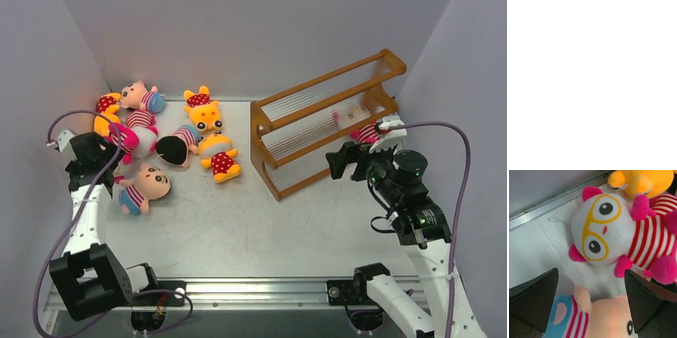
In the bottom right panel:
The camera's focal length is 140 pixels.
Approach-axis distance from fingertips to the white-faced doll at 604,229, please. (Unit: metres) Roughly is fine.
Approximately 0.07 meters

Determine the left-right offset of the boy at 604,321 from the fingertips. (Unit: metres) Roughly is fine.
0.02 meters to the right

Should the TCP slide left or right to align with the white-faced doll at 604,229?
Right

